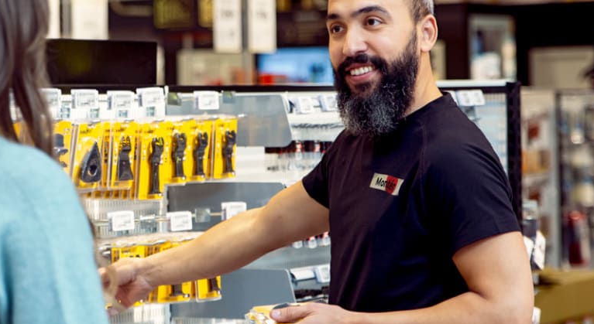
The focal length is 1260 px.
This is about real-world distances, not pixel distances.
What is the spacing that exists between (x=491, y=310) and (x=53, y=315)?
3.25 ft

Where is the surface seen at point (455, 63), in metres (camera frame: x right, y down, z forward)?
(1.74, -1.08, 13.94)

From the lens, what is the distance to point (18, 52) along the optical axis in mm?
1516

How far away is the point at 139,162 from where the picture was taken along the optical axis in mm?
3342

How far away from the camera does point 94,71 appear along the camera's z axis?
3503mm

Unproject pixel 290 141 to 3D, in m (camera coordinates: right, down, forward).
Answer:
(-0.02, -0.06, 3.71)

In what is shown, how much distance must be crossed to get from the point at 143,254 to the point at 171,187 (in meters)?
0.27

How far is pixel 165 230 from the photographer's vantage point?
3489mm

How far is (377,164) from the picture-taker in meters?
2.39

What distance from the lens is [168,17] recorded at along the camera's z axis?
48.7 ft

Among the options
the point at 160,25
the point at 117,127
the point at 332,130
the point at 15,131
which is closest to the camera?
the point at 15,131

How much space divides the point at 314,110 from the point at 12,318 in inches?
91.8

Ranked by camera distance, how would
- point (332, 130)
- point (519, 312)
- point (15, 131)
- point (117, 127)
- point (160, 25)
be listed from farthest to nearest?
point (160, 25) → point (332, 130) → point (117, 127) → point (519, 312) → point (15, 131)

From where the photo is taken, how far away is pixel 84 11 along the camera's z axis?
8.48 metres

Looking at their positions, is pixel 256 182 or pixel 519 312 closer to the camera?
pixel 519 312

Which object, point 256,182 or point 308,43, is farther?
point 308,43

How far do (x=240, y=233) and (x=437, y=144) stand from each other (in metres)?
0.53

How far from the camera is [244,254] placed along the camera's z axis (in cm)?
263

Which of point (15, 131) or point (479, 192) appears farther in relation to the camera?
point (479, 192)

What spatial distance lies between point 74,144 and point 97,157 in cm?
8

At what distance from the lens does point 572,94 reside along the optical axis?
9.77 metres

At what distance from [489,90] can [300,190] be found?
1474 mm

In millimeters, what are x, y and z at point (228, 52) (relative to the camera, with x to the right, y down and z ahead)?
(-487, -787, 8969)
